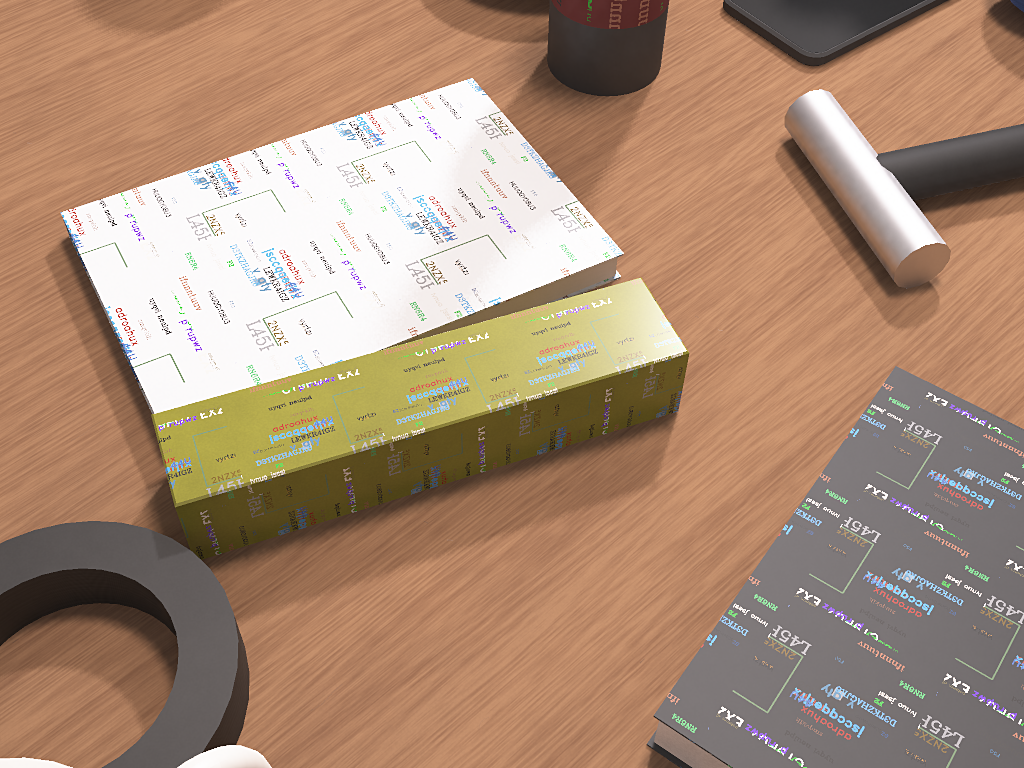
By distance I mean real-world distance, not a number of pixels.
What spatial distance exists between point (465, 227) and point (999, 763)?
300 millimetres

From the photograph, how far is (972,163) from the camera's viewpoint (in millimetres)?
560

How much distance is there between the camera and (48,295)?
52.9 centimetres

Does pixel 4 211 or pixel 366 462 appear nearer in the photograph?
pixel 366 462

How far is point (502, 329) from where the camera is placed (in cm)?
47.0

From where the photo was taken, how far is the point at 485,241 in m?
0.532

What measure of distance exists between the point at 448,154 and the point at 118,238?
0.503ft

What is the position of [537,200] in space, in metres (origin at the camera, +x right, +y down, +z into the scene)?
(0.012, -0.083, 0.550)

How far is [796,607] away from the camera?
41.1 cm

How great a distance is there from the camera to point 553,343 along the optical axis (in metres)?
0.466

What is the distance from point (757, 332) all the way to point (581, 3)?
0.188m

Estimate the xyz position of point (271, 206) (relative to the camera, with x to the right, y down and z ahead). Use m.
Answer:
(-0.108, -0.079, 0.545)

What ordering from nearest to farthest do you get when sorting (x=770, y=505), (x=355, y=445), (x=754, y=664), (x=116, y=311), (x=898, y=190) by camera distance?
(x=754, y=664) → (x=355, y=445) → (x=770, y=505) → (x=116, y=311) → (x=898, y=190)

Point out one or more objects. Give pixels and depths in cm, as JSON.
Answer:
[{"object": "hammer", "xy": [898, 180], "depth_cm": 55.3}, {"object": "box", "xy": [417, 415], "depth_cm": 44.3}]

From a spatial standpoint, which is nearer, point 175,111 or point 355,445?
point 355,445

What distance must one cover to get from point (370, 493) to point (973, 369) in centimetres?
25.6

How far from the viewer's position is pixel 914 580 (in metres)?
0.418

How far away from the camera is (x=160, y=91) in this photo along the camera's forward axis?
620 millimetres
